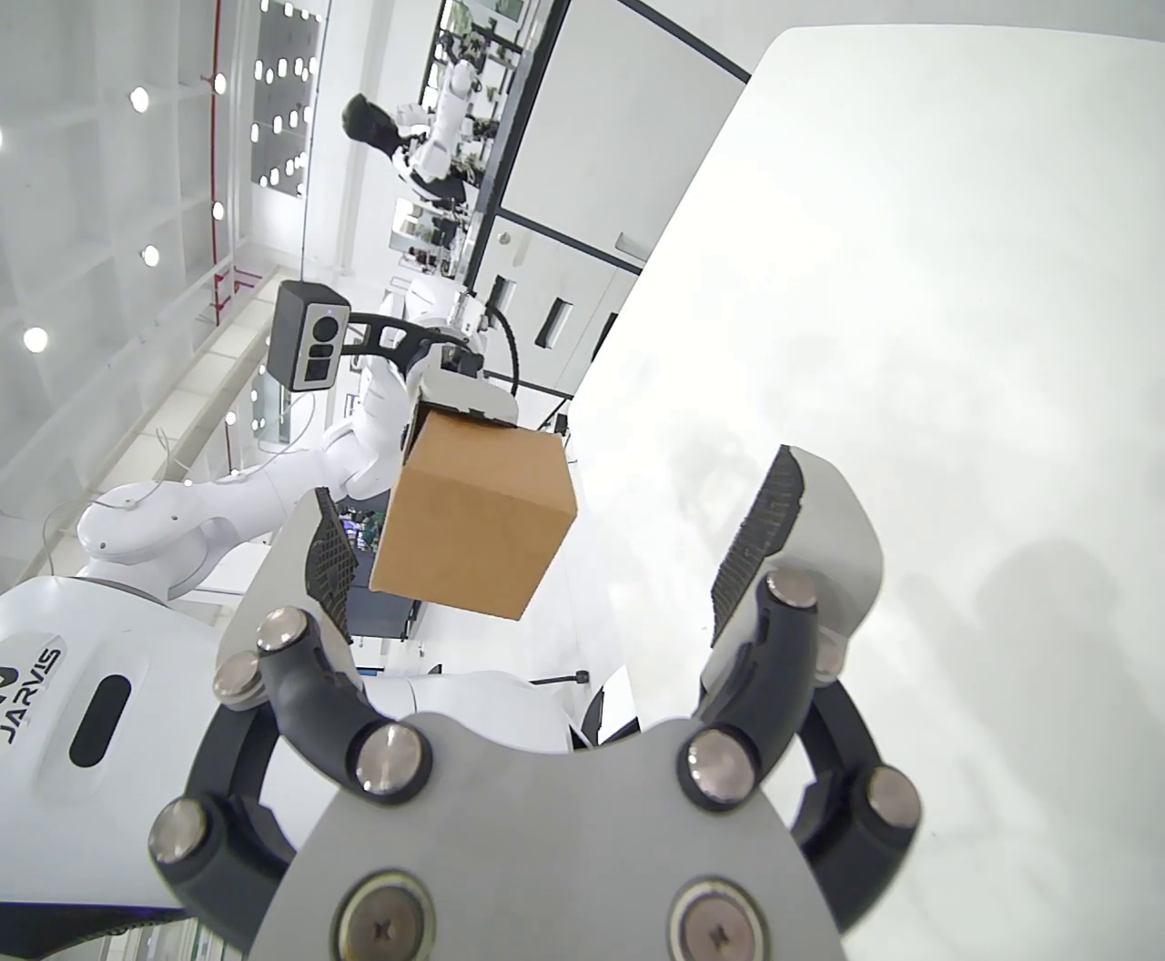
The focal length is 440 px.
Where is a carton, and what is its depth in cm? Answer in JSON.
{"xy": [474, 520], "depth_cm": 20.0}
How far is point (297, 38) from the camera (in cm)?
472.8
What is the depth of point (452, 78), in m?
1.54
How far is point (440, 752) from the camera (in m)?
0.06
